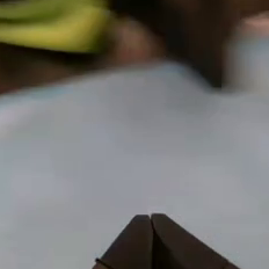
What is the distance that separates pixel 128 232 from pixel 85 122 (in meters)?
0.133

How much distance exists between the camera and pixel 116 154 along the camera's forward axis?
7.72 inches

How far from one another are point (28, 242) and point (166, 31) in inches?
4.59

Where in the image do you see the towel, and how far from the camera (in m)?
(86,164), 0.195 m

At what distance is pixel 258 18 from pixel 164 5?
0.369 ft

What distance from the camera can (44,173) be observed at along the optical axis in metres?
0.195

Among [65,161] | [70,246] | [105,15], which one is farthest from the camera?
[105,15]

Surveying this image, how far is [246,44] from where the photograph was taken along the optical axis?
243 millimetres

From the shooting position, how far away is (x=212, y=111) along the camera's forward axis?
20.7 centimetres

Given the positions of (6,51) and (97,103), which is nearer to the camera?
(97,103)

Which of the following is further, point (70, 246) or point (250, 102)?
point (250, 102)

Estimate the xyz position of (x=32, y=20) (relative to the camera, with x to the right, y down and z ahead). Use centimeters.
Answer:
(-7.5, -8.4, 28.1)

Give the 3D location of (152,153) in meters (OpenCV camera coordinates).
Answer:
(0.009, 0.010, 0.193)

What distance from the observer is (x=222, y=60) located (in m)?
0.171

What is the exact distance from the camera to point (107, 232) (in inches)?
6.51

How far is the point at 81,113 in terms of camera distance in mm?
222

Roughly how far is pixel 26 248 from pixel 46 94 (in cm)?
10.7

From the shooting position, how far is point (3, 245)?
168mm
